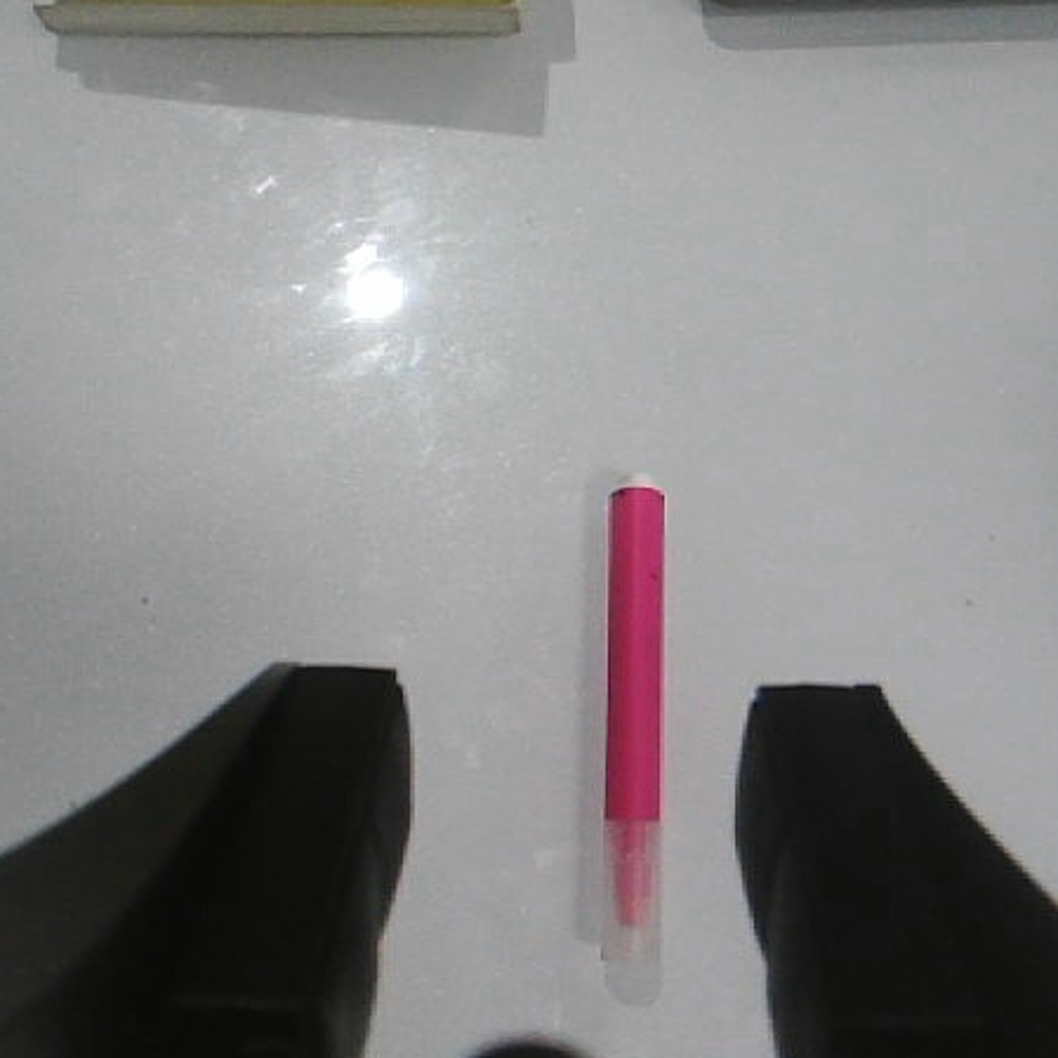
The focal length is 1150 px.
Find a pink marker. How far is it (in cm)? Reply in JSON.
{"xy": [632, 715], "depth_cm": 31.6}
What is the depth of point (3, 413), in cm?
34.2
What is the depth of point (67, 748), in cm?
31.5
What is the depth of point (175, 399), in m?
0.347
